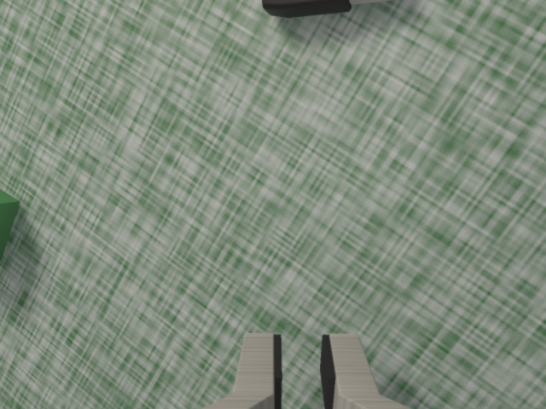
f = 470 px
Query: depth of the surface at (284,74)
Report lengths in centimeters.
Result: About 16.3 centimeters.
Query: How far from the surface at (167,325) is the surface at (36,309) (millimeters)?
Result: Straight line: 65 millimeters.
